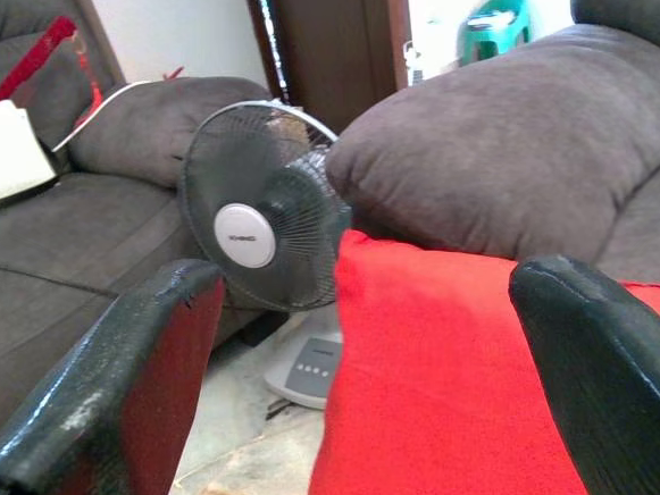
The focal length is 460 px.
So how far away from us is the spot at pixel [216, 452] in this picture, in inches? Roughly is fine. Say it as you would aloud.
Thirty-three inches
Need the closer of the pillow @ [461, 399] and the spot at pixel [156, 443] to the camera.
The spot at pixel [156, 443]
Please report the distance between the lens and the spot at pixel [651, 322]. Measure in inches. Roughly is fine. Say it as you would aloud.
Three inches
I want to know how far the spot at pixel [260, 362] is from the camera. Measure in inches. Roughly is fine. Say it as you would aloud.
Forty inches
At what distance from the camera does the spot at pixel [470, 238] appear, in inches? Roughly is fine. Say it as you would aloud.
Fifteen inches
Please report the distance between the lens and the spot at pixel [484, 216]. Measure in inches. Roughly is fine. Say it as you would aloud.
Fifteen inches
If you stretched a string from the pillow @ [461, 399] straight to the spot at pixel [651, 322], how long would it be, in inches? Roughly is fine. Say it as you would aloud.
Eleven inches
